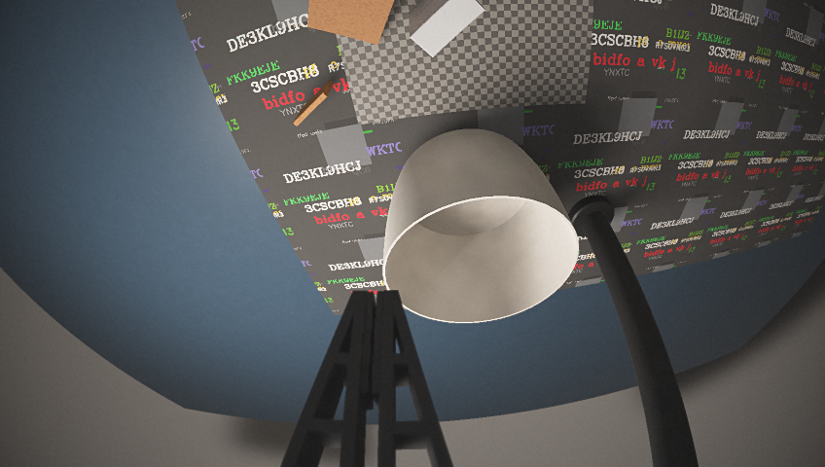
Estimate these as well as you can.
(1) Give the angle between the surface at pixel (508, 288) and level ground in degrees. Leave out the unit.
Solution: 88
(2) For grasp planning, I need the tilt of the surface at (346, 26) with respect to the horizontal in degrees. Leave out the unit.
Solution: 36
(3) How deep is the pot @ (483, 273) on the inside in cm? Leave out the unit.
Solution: 16.6
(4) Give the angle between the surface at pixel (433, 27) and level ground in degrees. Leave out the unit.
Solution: 0
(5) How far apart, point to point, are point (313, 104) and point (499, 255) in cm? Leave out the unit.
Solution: 37.8
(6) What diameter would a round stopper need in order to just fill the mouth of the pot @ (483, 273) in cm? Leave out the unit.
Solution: 24.4
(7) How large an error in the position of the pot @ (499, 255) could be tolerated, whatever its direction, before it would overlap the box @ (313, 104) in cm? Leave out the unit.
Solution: 14.0
